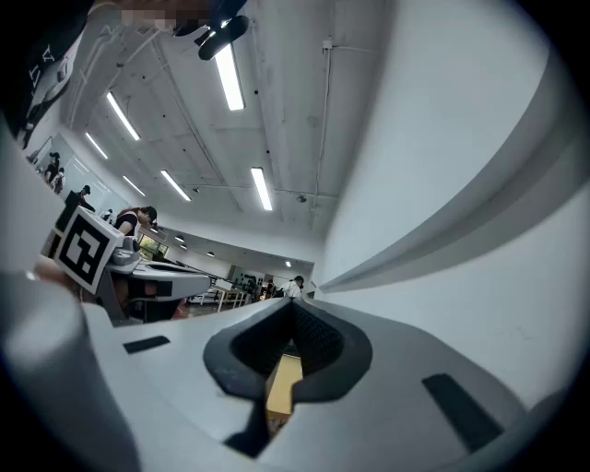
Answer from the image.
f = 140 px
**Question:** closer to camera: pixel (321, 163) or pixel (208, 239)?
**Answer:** Should be pixel (321, 163).

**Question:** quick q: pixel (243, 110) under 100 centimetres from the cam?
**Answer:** no

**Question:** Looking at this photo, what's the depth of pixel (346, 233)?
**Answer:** Maybe 161 centimetres.

